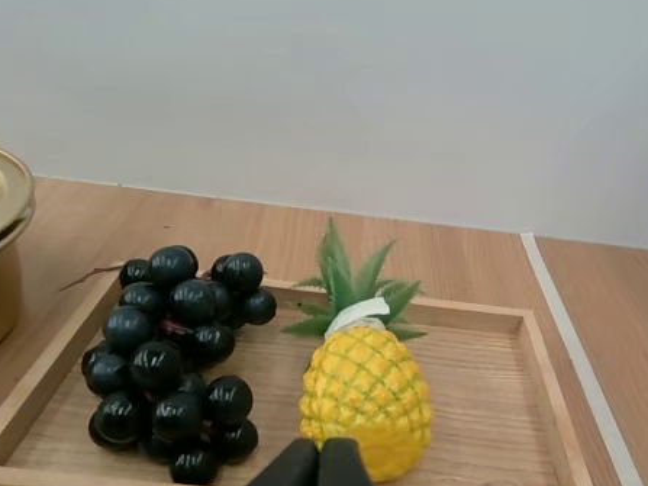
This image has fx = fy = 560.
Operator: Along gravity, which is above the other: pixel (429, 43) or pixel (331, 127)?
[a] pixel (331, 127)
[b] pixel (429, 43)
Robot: b
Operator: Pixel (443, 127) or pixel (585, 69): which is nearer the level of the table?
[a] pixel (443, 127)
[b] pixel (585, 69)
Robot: a
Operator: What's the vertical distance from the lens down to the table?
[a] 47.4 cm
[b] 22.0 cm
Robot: b
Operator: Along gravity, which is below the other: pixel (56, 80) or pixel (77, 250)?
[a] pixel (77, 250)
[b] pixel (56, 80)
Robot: a
